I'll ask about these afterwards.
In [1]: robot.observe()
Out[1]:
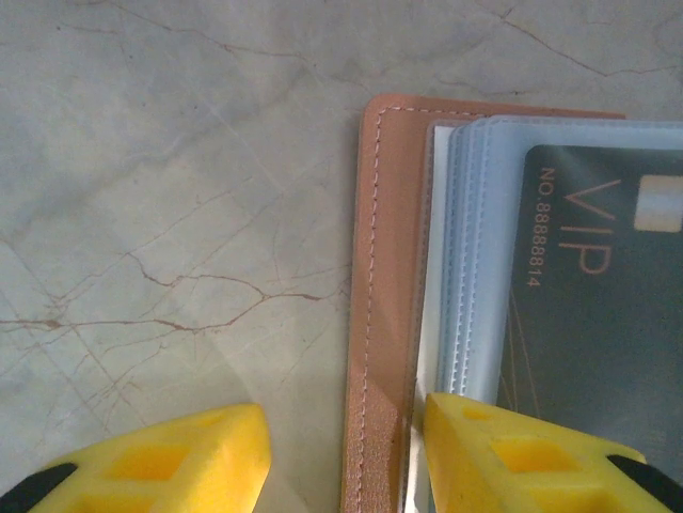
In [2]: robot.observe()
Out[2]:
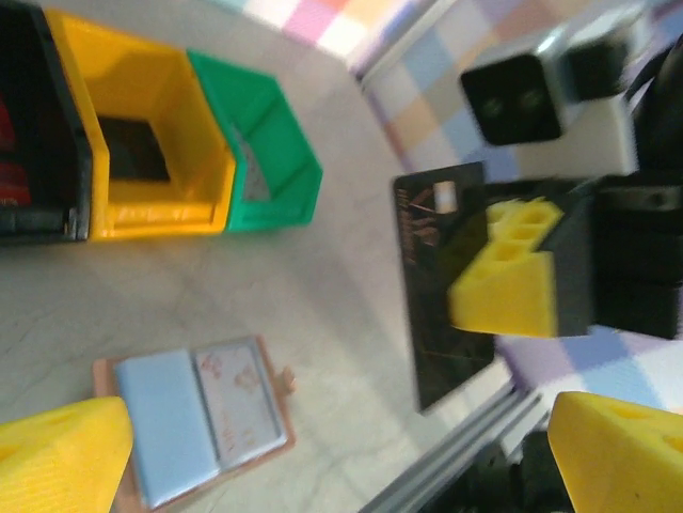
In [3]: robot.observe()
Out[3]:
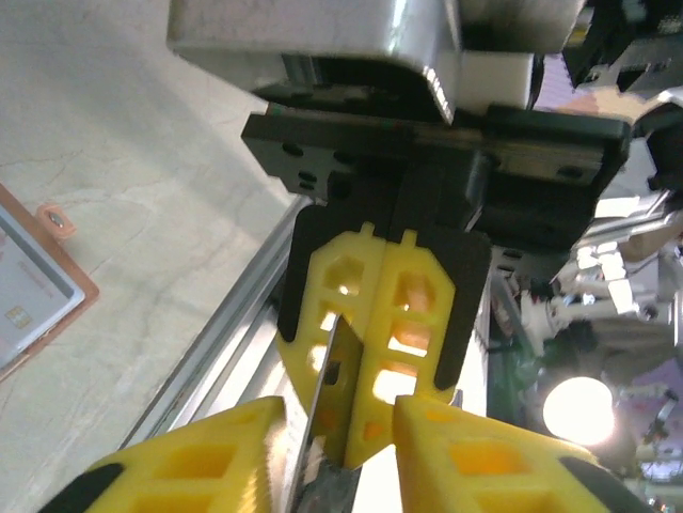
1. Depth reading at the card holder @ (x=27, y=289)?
243 millimeters
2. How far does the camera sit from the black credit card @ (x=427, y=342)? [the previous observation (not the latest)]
149 millimeters
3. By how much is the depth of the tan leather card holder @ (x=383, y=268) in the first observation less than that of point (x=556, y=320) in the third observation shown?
1186 millimeters
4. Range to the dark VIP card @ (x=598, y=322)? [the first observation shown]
92 millimeters
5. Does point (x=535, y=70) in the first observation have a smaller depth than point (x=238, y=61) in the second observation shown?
yep
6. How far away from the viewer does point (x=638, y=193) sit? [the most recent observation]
340 millimeters
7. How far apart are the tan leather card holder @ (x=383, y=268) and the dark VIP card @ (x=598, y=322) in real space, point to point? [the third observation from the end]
49 millimeters
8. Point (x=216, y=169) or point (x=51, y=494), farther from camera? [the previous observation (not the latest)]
point (x=216, y=169)
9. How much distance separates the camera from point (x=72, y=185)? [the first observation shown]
78 millimeters
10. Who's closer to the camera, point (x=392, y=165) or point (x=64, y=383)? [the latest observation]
point (x=392, y=165)
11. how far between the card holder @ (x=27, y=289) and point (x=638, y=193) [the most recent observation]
446 millimeters
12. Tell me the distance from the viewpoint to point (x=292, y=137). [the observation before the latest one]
490 millimeters
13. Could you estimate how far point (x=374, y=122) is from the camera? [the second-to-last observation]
835 millimeters
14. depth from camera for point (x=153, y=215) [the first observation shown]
82 millimeters
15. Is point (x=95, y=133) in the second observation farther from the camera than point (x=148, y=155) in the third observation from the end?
yep
